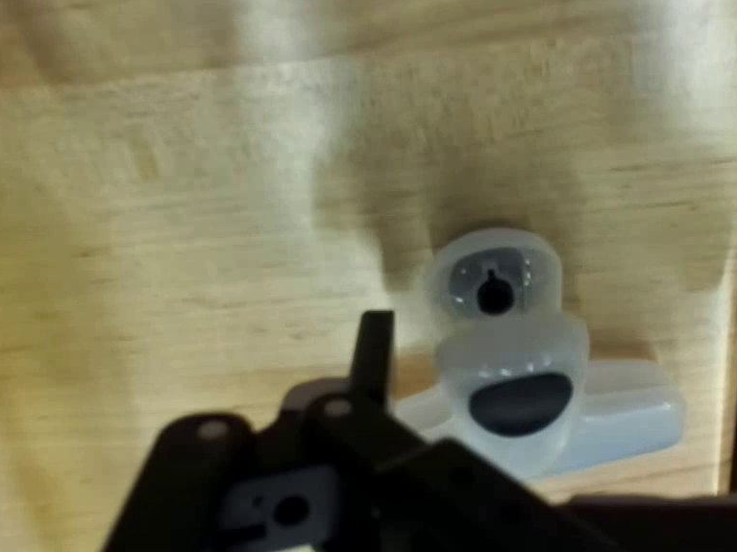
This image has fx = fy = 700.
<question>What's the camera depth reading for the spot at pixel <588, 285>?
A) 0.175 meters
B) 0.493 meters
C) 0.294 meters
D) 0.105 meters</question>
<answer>A) 0.175 meters</answer>
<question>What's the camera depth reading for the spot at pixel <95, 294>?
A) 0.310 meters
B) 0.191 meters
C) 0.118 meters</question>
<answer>B) 0.191 meters</answer>
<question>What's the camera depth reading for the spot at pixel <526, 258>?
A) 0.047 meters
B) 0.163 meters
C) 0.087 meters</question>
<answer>B) 0.163 meters</answer>
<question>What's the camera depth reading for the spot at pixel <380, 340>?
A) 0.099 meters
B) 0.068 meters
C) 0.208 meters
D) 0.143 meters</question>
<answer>D) 0.143 meters</answer>
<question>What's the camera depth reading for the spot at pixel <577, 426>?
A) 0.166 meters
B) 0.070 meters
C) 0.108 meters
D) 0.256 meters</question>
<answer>A) 0.166 meters</answer>
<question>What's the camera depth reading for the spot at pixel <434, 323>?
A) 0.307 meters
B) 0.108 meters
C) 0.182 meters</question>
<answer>C) 0.182 meters</answer>
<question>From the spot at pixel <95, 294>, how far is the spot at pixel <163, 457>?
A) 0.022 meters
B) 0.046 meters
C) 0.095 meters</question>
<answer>C) 0.095 meters</answer>
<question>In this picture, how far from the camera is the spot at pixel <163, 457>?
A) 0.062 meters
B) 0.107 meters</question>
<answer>B) 0.107 meters</answer>
